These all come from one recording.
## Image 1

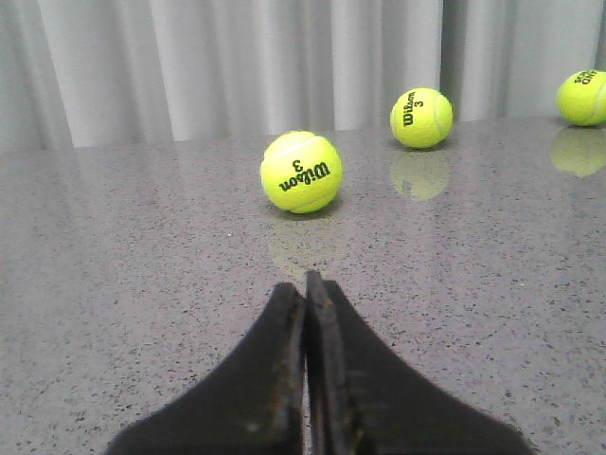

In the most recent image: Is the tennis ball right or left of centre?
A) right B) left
A
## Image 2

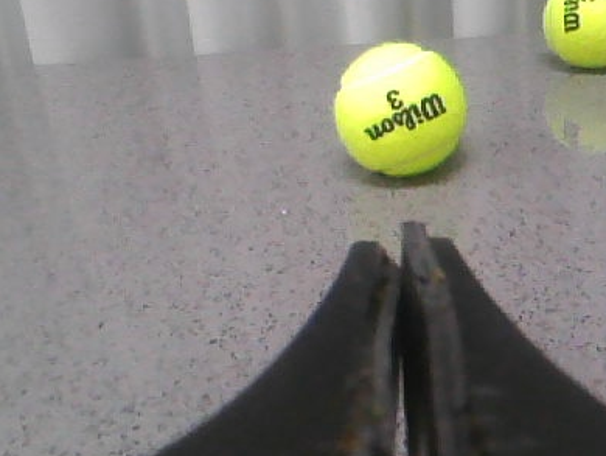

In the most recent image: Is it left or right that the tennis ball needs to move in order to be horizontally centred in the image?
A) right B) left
B
